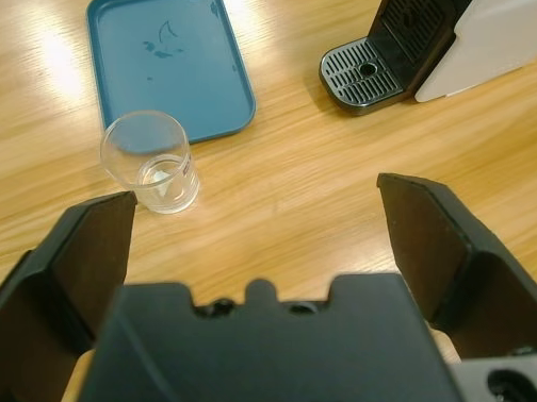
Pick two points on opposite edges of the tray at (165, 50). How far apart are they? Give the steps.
Real size ≈ 17.2 cm
Edge pixels: (96, 77), (238, 50)
Apparent size = √((238 − 96)² + (77 − 50)²) = 145 px
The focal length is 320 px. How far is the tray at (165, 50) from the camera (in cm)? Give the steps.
Depth = focal length × real size ÷ apparent size = 320 × 17.2 ÷ 145 = 38.0 cm
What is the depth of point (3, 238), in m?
0.319
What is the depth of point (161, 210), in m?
0.319
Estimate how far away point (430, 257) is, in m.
0.088
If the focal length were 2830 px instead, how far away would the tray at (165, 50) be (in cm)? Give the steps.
Depth = focal length × real size ÷ apparent size = 2830 × 17.2 ÷ 145 = 335.7 cm
